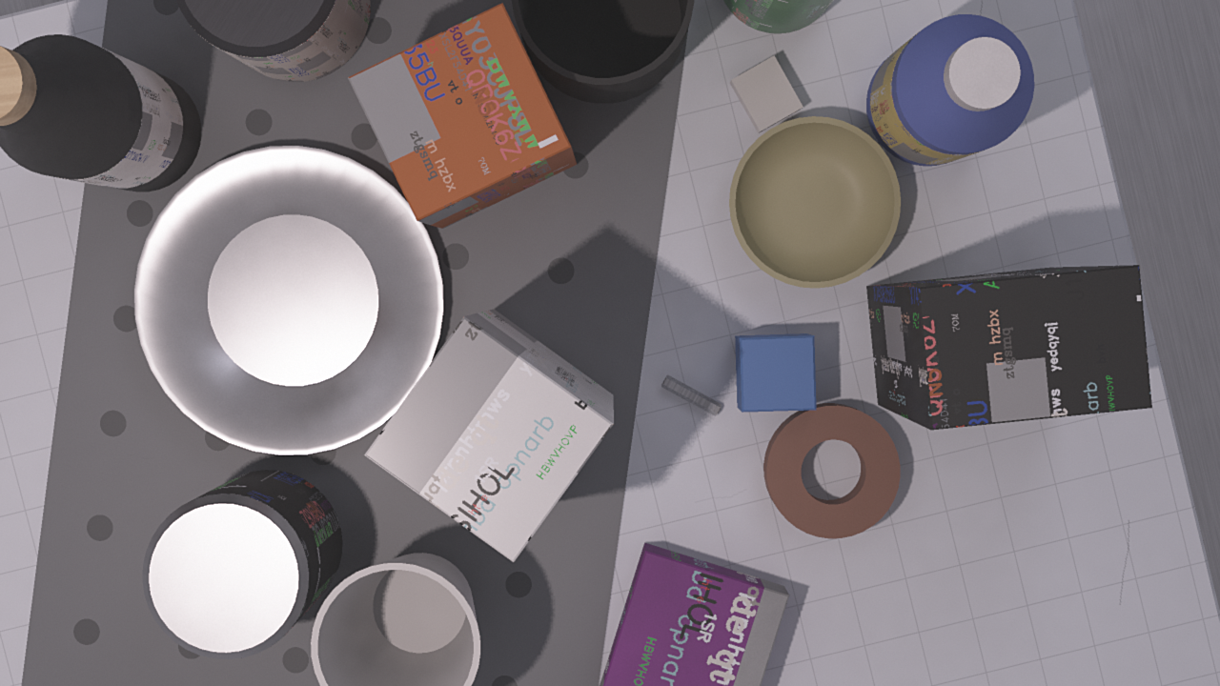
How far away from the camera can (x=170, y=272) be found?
0.903m

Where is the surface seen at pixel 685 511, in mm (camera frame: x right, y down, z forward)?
(38, 84, 919)

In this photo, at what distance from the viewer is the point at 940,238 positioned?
0.915m

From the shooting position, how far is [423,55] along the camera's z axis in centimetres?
78.8

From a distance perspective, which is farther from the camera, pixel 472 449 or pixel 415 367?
pixel 415 367

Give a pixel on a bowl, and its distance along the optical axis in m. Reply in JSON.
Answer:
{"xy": [815, 202], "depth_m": 0.910}

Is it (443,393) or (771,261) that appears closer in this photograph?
(443,393)

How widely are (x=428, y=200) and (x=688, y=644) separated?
0.259m

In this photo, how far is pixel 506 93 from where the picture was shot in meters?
0.788

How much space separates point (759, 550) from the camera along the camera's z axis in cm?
92.0

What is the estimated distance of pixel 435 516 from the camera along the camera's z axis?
91.9cm

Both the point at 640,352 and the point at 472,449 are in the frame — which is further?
the point at 640,352

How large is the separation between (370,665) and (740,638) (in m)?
0.179

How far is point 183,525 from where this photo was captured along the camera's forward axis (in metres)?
0.809

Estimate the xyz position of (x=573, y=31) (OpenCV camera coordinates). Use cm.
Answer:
(-1.8, -15.4, 90.6)

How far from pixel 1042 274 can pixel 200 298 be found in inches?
16.15

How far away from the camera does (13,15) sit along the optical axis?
912 millimetres

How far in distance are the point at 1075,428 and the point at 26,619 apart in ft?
1.756
